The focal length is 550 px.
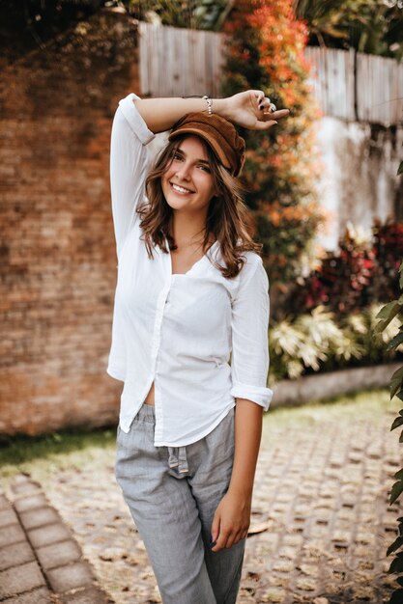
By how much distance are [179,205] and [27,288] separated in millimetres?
3674

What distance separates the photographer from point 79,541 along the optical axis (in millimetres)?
3650

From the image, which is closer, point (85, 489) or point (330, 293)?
point (85, 489)

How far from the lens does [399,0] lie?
240cm

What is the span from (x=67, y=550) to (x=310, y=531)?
1.64 metres

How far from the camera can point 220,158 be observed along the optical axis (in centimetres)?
192

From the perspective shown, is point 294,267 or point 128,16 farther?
point 294,267

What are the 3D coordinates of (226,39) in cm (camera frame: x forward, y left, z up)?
(610, -28, 291)

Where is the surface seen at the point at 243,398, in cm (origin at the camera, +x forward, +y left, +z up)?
(188, -14, -33)

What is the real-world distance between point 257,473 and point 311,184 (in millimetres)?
3476

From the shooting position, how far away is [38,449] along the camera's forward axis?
16.9 feet

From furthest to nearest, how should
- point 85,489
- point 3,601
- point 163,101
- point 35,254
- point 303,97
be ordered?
1. point 303,97
2. point 35,254
3. point 85,489
4. point 3,601
5. point 163,101

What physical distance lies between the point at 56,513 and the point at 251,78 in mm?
4748

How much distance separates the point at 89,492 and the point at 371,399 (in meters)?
3.83

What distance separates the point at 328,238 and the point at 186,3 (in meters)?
3.45

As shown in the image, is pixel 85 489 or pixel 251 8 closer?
pixel 85 489

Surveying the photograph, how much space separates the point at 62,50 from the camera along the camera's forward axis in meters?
5.16

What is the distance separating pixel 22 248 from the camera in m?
5.20

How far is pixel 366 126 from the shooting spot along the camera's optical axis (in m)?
7.95

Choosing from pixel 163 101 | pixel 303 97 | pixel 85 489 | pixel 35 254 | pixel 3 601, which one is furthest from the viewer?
pixel 303 97

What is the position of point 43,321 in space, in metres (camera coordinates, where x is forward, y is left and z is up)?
(5.34, 1.52, -0.19)

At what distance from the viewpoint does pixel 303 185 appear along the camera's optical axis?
21.2 feet

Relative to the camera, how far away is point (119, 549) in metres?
3.56
